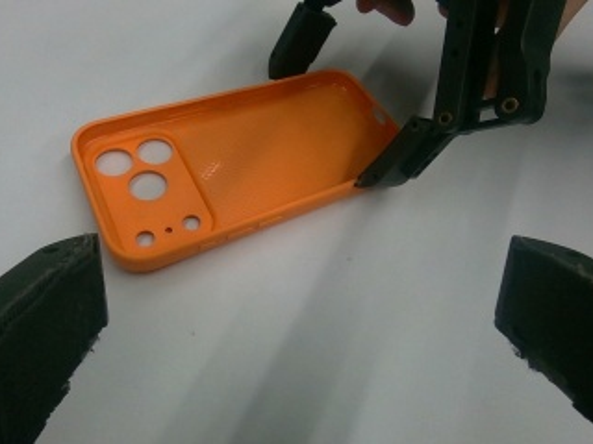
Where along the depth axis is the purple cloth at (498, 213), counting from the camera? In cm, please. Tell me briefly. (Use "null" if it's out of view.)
null
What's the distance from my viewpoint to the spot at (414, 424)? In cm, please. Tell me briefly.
That's 14.4 centimetres.
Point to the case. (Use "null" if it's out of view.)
(243, 167)
